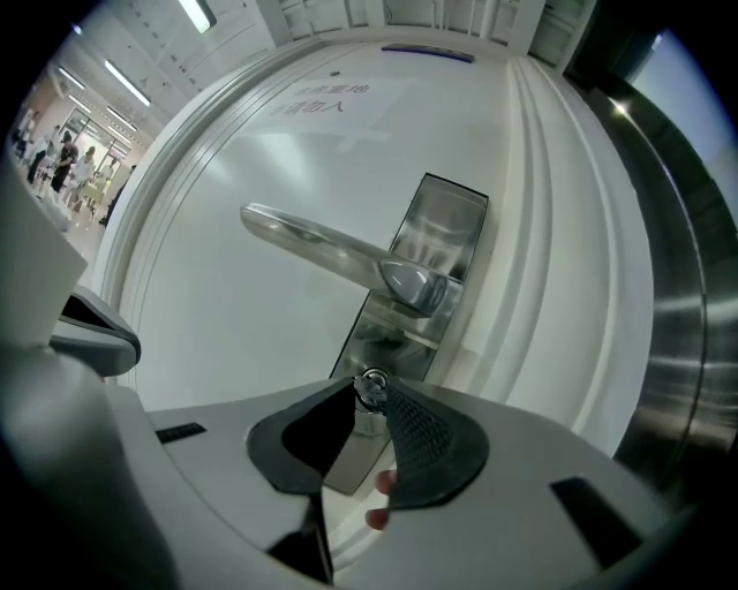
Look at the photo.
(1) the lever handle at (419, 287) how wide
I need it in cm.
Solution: 1.9 cm.
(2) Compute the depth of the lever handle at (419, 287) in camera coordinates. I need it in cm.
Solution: 7.4 cm.
